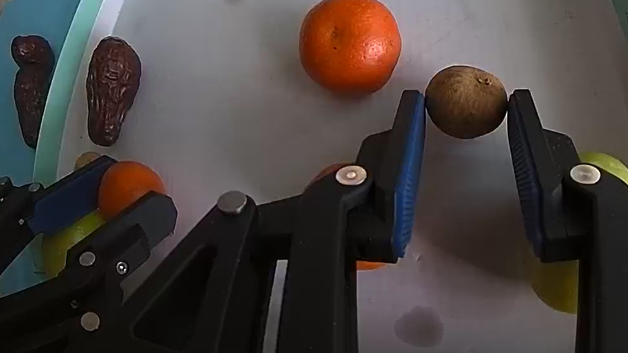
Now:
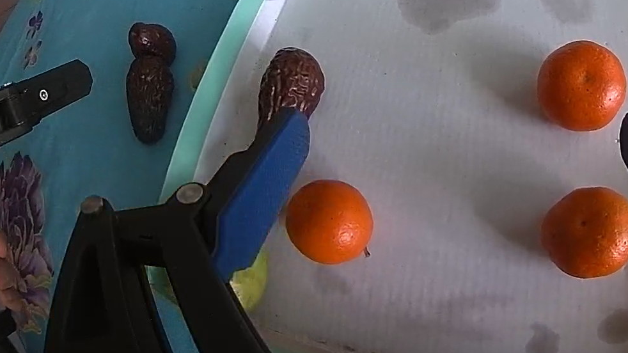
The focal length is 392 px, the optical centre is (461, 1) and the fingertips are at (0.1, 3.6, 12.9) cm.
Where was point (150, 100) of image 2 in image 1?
[29, 106]
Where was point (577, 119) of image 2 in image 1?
[331, 81]
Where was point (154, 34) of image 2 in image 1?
[30, 45]
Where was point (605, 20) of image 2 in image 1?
out of view
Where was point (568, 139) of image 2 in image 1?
[348, 104]
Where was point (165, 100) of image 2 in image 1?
[42, 105]
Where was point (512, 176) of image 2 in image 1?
[290, 148]
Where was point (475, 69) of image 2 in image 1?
[266, 36]
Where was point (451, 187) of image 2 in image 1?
[236, 161]
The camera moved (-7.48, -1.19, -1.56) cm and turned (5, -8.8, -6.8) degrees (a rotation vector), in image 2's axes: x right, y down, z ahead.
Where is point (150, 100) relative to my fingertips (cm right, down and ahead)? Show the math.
Same point in image 1: (29, 106)
Lens distortion: too large to triangulate
Estimated depth ≈ 17.8 cm
Right of the camera ≈ -19.0 cm
Down from the camera ≈ 6.1 cm
From the fingertips = (right, down, depth) - fingertips = (-19.0, 6.1, 17.8) - (0.1, 3.6, 12.9) = (-19.1, 2.5, 4.9) cm
Between the fingers? no
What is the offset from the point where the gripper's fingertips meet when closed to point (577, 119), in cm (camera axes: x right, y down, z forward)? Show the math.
Same point in image 1: (331, 81)
Lens distortion: small
Corrected for the turn = (331, 81) rotated by (-5, 8.8, 6.8) degrees = (383, 101)
Disparity in x = 383 - 577 = -194 px
Pixels from centre = 383 - 461 = -78 px
Depth = (focal length * move right - pixels from centre * move ahead) / disparity = (392 * (-7.48) - (-78) * (-1.56)) / (-194) = (-2932.16 - 121.68) / (-194) = -3053.84 / (-194) = 15.7 cm
Right of the camera ≈ 4.9 cm
Down from the camera ≈ 5.1 cm
From the fingertips = (right, down, depth) - fingertips = (4.9, 5.1, 15.7) - (0.1, 3.6, 12.9) = (4.8, 1.5, 2.8) cm
Between the fingers? no
